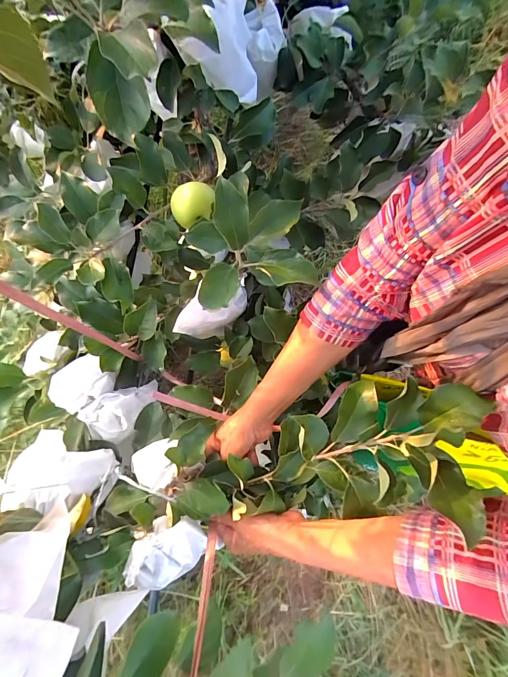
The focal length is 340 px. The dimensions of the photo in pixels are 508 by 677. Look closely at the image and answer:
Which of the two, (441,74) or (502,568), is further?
(441,74)

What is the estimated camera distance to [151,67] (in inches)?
8.52

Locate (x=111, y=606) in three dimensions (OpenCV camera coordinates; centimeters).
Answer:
(-14.9, 27.9, 35.2)

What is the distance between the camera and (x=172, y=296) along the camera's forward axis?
54.1cm

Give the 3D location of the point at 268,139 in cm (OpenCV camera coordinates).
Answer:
(1.9, -26.9, 46.3)

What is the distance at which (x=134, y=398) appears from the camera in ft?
1.690

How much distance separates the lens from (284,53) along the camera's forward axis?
49.0 cm

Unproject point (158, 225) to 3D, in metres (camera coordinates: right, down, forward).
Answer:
(-0.125, -0.148, 0.444)

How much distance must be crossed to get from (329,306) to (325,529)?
9.60 inches

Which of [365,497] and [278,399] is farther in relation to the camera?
[278,399]

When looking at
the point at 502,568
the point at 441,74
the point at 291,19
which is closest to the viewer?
the point at 502,568

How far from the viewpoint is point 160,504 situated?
0.417 meters

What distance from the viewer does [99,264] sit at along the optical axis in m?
0.414

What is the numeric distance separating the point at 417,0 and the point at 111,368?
0.634 meters

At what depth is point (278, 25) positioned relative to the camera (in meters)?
0.474

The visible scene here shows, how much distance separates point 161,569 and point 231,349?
0.304 m

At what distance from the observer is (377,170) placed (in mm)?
473

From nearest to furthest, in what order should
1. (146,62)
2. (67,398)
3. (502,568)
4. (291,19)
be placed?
(146,62) → (502,568) → (67,398) → (291,19)

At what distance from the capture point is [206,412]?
19.82 inches

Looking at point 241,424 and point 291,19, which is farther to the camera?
point 291,19

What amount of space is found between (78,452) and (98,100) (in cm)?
40.0

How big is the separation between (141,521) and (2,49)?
1.281ft

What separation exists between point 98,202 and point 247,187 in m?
0.187
